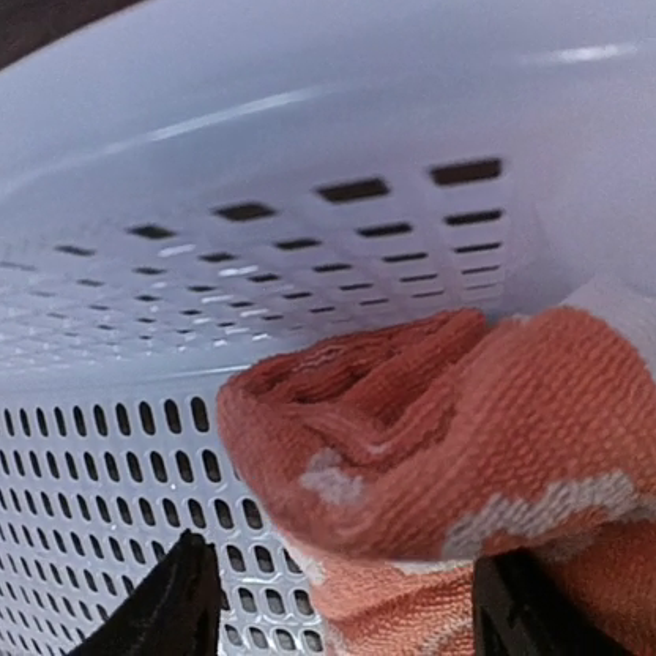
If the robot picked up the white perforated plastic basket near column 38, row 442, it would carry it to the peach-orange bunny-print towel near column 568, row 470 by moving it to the right in the frame.
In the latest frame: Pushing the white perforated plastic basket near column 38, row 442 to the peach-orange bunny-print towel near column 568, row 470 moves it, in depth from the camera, closer
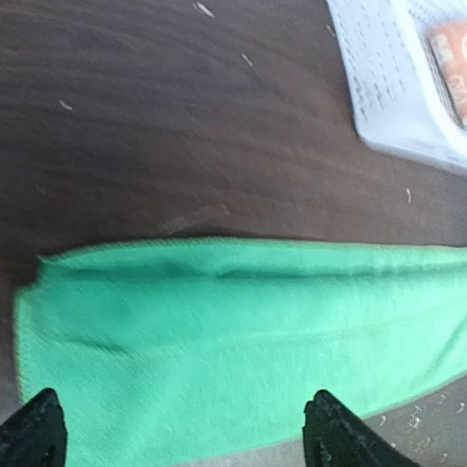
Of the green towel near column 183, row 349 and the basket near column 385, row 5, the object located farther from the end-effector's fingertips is the basket.
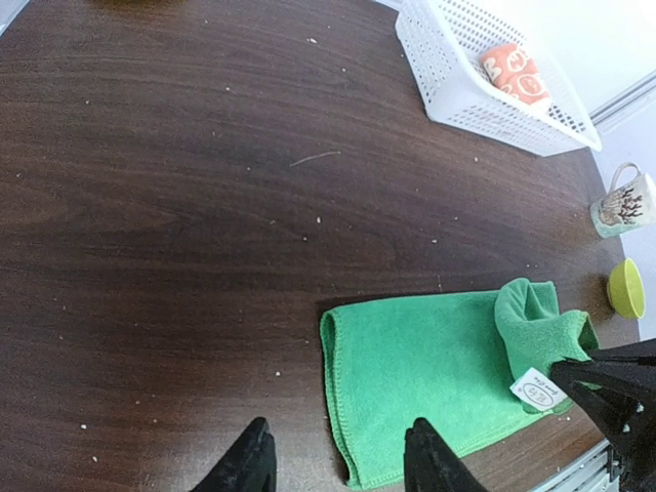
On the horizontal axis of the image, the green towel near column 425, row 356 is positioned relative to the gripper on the right.
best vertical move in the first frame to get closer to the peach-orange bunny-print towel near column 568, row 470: up
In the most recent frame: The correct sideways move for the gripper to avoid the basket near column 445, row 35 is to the left.
